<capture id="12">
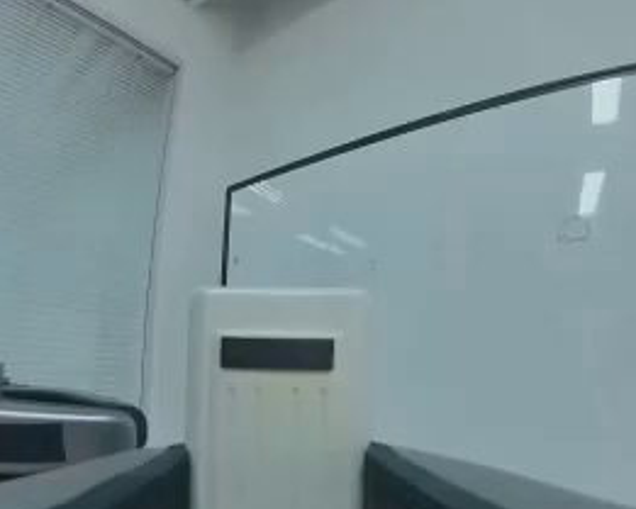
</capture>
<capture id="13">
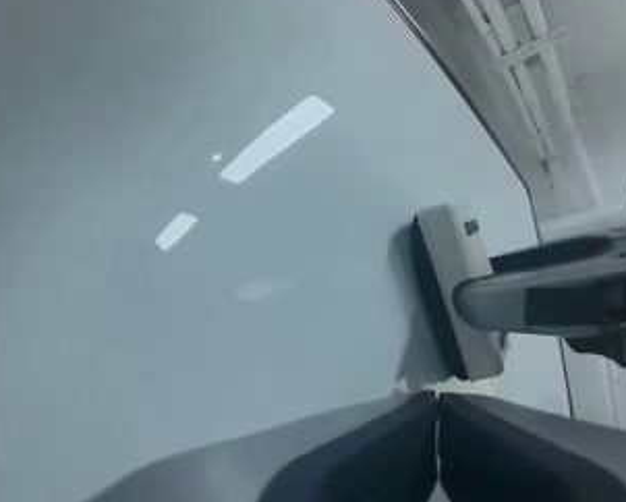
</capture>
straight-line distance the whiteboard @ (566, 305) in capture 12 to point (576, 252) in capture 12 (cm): 8
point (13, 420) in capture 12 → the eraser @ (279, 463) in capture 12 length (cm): 13
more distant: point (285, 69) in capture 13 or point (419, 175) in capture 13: point (419, 175) in capture 13
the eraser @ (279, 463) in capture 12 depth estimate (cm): 10
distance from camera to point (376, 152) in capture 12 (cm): 77
